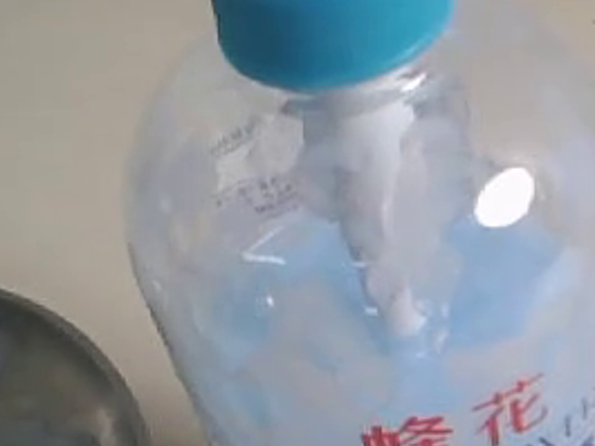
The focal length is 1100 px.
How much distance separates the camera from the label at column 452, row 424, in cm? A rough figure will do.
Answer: Around 17cm.
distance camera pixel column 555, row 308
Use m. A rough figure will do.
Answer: Looks like 0.17m.
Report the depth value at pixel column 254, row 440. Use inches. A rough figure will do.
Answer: Around 7in.
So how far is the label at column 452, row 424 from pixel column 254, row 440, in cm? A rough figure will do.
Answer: Just about 3cm.
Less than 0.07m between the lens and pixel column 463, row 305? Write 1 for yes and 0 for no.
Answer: 0
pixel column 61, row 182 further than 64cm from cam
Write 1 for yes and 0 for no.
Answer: 0
